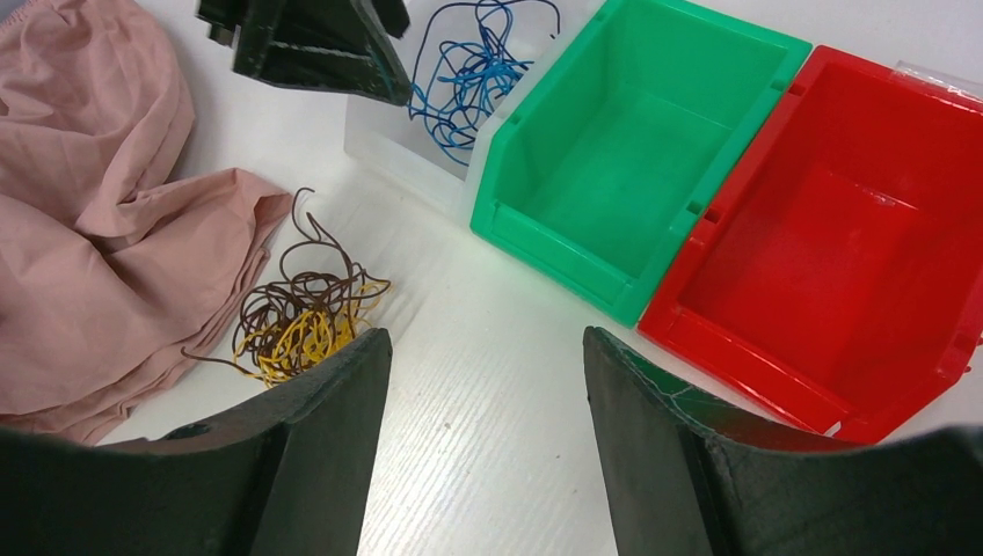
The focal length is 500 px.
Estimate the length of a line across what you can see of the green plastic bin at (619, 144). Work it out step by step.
True size ≈ 12.0 cm
Opposite edges: (543, 75), (718, 187)
Size in the image = √((718 - 543)² + (187 - 75)²) = 208 px
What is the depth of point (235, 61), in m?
0.215
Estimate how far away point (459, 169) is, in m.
0.371
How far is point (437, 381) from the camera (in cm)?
32.1
